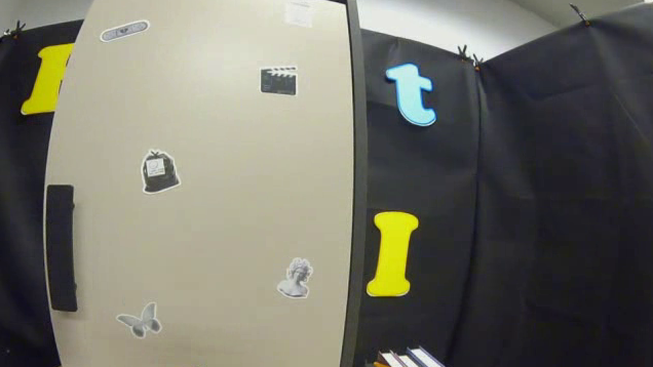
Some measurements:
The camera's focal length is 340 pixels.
Query: Depth reading at the spot at 292,214? Answer in inches.
Result: 11.8
Query: Has the spot at 409,191 got more than 73 inches of space between it and the camera?
Result: No.
Query: The spot at 508,104 or the spot at 348,80: which one is nearer the camera?
Result: spot at 348,80
Query: What's the distance to the spot at 525,56 from the camera position? Answer in inches.
Result: 32.4
Query: Tell me if the spot at 423,318 is nearer to the camera than 71 inches.
Result: Yes.
